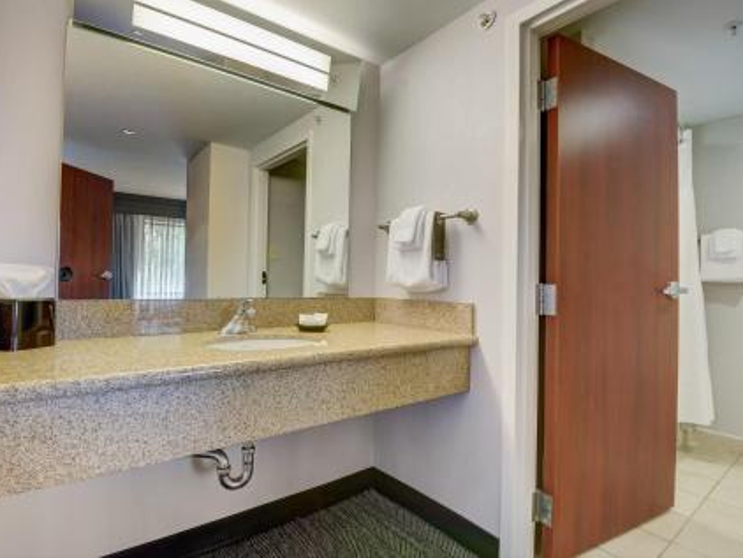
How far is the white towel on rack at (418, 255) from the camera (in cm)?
164.0
